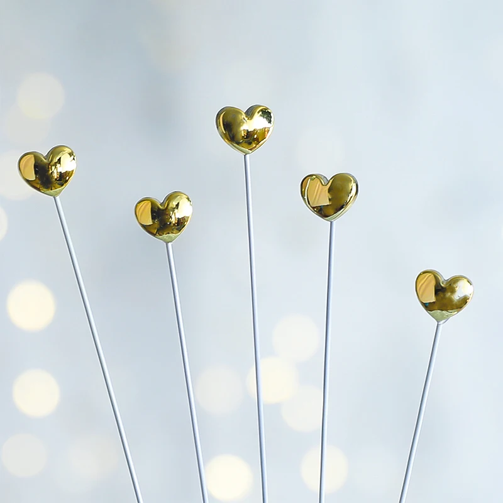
(1) the cake topper pick at pixel (165, 215) broader than 3 centimeters
(yes/no)
Solution: No
(2) teleop here, will the gold heart ornament at pixel (245, 127) fit between the pads at 4 centimeters open? (yes/no)
Solution: Yes
